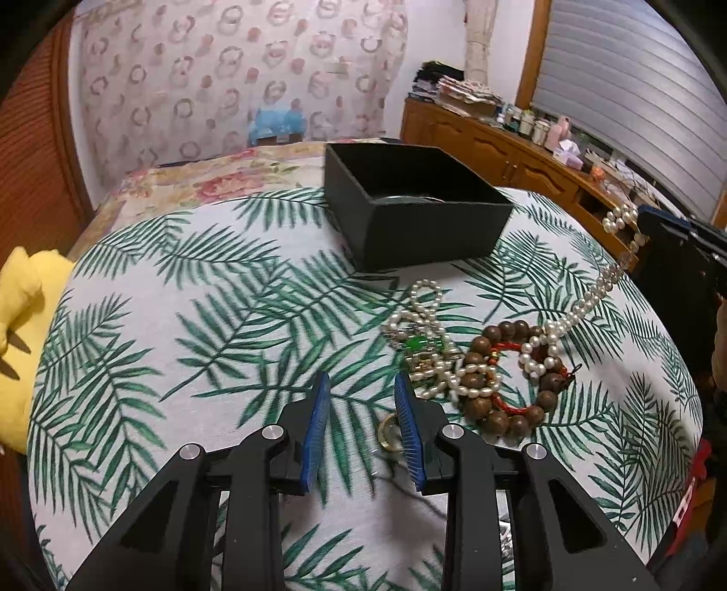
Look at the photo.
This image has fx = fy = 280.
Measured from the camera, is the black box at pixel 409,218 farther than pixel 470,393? Yes.
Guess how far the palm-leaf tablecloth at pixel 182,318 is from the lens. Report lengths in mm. Roughly 157 mm from the viewpoint.
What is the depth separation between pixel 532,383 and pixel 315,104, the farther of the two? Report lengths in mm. Pixel 315,104 is farther by 1409 mm.
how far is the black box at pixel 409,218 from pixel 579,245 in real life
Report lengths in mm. Best guess: 300 mm.
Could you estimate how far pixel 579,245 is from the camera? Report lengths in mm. Maybe 297 mm.
